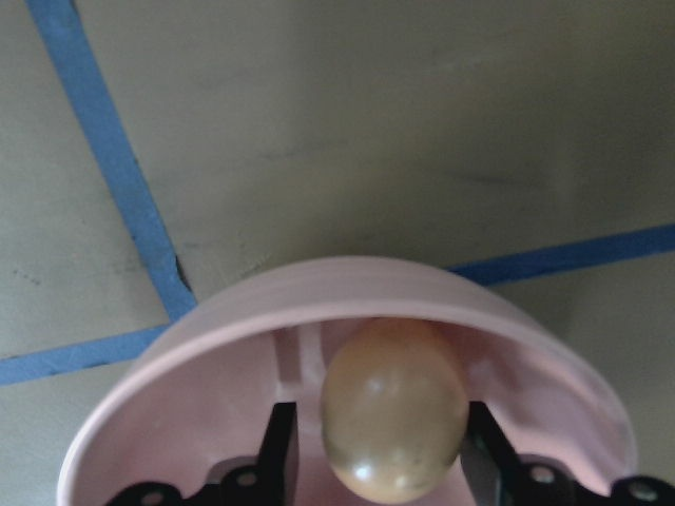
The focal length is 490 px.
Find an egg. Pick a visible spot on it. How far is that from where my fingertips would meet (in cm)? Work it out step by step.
Where the fingertips would meet: at (378, 429), depth ≈ 16.0 cm
Egg: at (394, 403), depth ≈ 12.3 cm
Forward = object depth - fingertip depth = 12.3 - 16.0 = -3.7 cm
Right of the fingertips ≈ 0.1 cm
Down from the fingertips ≈ -2.0 cm
Straight-line distance = sqrt(forward^2 + right^2 + down^2) = sqrt((-3.7)^2 + 0.1^2 + (-2.0)^2) = 4.2 cm
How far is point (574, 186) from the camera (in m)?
0.138
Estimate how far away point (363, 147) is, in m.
0.128
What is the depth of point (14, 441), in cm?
17.0
